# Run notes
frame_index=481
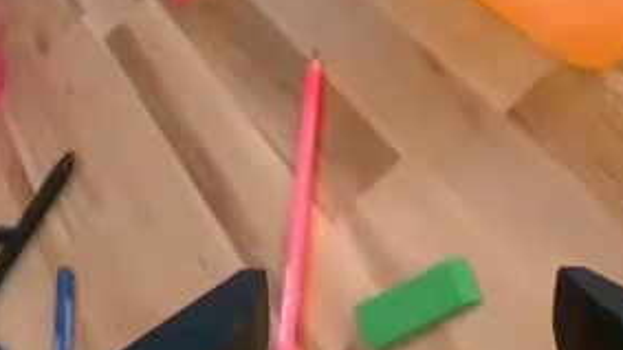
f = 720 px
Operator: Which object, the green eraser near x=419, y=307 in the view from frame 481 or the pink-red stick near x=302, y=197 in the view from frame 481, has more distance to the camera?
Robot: Of the green eraser near x=419, y=307 in the view from frame 481 and the pink-red stick near x=302, y=197 in the view from frame 481, the more distant from the viewpoint is the pink-red stick.
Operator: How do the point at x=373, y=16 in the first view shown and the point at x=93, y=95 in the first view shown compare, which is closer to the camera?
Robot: Between the point at x=373, y=16 in the first view shown and the point at x=93, y=95 in the first view shown, the one more in the foreground is the point at x=373, y=16 in the first view shown.
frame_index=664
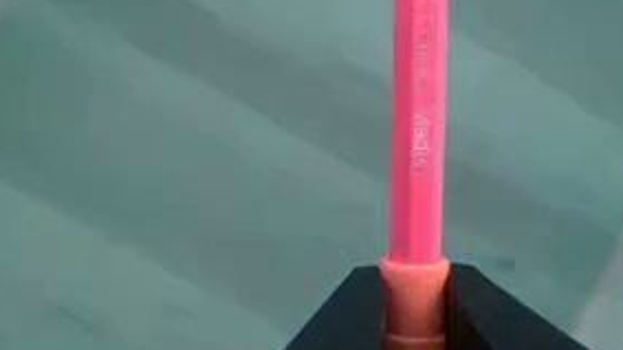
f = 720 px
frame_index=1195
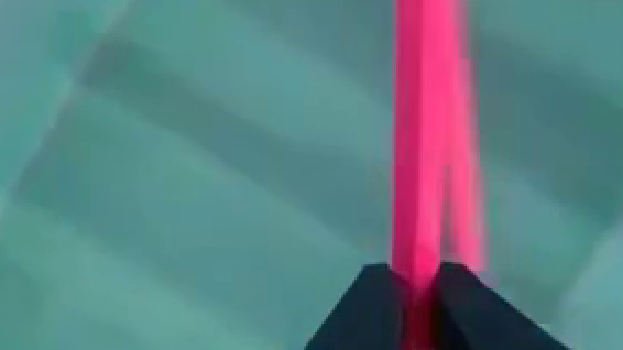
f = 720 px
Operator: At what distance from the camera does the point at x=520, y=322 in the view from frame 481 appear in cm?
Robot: Seen from the camera, the point at x=520, y=322 in the view from frame 481 lies at a depth of 26.3 cm.
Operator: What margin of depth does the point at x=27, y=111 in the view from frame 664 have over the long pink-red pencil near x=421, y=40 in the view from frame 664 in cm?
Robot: The depth of the point at x=27, y=111 in the view from frame 664 exceeds that of the long pink-red pencil near x=421, y=40 in the view from frame 664 by 8.2 cm.
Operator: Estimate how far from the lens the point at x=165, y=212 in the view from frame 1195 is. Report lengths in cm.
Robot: The point at x=165, y=212 in the view from frame 1195 lies at roughly 23.2 cm from the camera.
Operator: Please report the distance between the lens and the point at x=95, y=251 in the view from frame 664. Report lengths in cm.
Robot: The distance from the camera to the point at x=95, y=251 in the view from frame 664 comes out to 17.7 cm.
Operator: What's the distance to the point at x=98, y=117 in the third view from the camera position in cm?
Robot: In camera coordinates, the point at x=98, y=117 in the third view has a depth of 23.2 cm.
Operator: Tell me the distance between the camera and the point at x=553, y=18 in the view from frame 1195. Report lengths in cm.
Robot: The point at x=553, y=18 in the view from frame 1195 sits 22.1 cm from the camera.
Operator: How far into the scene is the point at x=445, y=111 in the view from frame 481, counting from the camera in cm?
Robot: In camera coordinates, the point at x=445, y=111 in the view from frame 481 has a depth of 31.8 cm.
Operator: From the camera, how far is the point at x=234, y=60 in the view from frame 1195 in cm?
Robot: From the lens, the point at x=234, y=60 in the view from frame 1195 is about 22.9 cm away.
